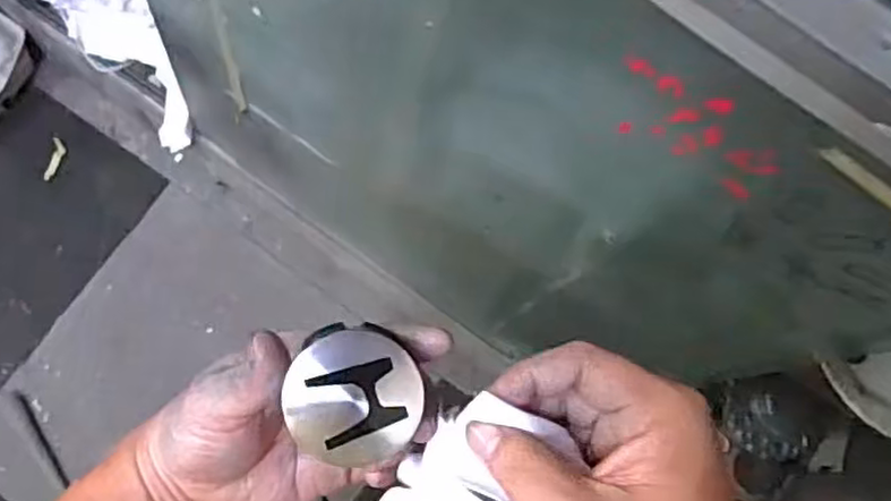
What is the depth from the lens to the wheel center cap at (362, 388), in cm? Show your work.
Edge pixels: (353, 325), (353, 470)
True size parallel to the image plane ≈ 5.9 cm
Size in the image = 470 - 325 = 145 px
Focal length ≈ 770 px
Distance from the camera = focal length × true size / size in the image = 770 × 5.9 / 145 = 31.3 cm
